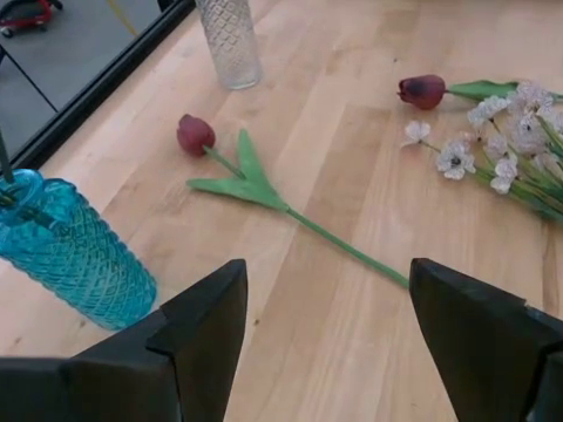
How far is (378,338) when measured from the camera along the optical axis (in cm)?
25.7

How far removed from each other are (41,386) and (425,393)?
0.247 meters

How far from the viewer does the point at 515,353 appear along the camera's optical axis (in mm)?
61

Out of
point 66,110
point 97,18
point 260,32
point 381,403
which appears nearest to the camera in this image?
point 381,403

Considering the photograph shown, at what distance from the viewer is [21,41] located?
260.7 centimetres

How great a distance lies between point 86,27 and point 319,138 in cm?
286.9

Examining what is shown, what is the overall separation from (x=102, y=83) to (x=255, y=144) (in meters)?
0.229

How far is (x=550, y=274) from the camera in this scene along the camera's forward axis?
0.267 metres

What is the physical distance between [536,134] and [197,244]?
29.1 centimetres

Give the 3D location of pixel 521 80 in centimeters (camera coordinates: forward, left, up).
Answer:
(40.1, -25.9, 14.1)

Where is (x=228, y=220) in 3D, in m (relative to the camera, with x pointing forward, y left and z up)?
(0.338, 0.047, -0.009)

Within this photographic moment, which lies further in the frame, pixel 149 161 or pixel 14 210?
pixel 149 161

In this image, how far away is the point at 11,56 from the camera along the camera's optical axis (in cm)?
243.3

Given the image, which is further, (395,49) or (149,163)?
(395,49)

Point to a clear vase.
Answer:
(229, 42)

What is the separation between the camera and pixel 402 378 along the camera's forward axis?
0.786 feet

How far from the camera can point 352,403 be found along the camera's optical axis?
0.235 meters

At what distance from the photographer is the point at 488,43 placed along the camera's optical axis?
45.0 cm
